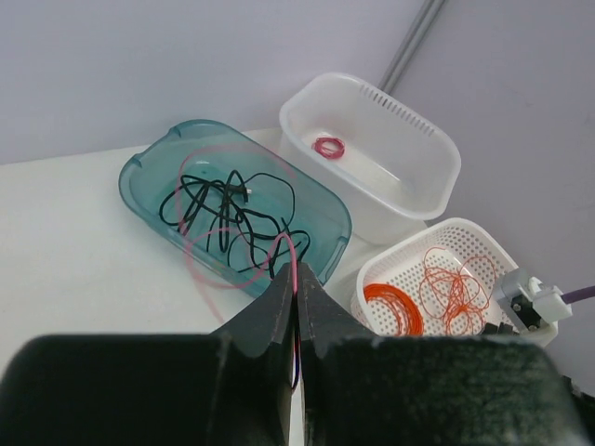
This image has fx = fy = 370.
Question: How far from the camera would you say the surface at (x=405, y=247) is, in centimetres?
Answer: 66.9 cm

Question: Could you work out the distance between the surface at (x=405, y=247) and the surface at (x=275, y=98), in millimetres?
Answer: 411 mm

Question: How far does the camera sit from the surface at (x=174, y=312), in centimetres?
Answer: 55.4 cm

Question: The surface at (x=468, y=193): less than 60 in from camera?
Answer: yep

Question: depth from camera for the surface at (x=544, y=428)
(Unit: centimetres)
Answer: 2.9 cm

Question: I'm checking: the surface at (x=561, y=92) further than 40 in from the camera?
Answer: nope

